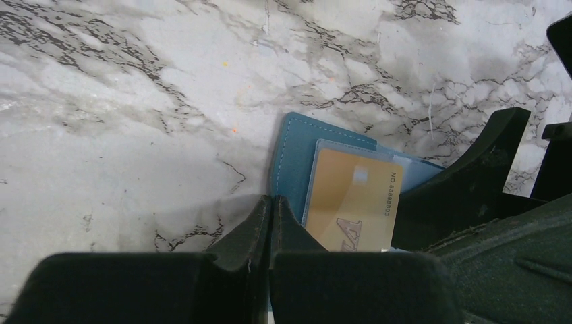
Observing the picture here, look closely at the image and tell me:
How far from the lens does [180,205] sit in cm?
13.6

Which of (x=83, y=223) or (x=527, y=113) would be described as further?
(x=527, y=113)

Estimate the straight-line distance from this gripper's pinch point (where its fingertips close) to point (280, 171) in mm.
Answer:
17

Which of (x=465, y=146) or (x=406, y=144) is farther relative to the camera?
(x=465, y=146)

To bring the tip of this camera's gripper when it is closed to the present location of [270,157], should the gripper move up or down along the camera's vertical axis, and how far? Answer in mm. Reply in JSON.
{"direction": "up", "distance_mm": 23}

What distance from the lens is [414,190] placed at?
17.1 centimetres

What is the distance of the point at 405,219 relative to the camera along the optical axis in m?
0.170

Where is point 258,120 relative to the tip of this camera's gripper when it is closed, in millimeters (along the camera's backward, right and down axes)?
(0, -8, -42)

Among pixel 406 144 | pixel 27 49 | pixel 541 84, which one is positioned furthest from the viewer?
pixel 541 84

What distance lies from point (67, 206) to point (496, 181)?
0.718 ft

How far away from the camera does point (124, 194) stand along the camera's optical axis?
125 mm

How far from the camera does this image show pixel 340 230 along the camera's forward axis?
6.29 inches

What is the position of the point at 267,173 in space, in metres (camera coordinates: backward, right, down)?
(-0.153, -0.011, 0.004)

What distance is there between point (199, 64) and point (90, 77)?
0.044 meters

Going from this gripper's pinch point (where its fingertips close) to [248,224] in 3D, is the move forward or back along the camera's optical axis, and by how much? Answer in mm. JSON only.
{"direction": "back", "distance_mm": 47}

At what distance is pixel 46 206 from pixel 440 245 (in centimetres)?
14.9

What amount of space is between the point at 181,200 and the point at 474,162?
0.162 m

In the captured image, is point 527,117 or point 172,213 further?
point 527,117

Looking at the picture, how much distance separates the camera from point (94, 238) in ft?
0.398

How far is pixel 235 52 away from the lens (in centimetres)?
14.2

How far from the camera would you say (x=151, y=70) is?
0.127 metres

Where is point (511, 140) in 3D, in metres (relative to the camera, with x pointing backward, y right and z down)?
(-0.171, 0.132, -0.015)

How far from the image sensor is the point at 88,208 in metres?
0.120

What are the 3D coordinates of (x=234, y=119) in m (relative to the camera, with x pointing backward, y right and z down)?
(-0.144, -0.027, -0.023)

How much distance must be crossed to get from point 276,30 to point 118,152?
0.316ft

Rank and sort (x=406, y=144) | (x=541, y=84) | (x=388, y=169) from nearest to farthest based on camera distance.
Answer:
1. (x=388, y=169)
2. (x=406, y=144)
3. (x=541, y=84)
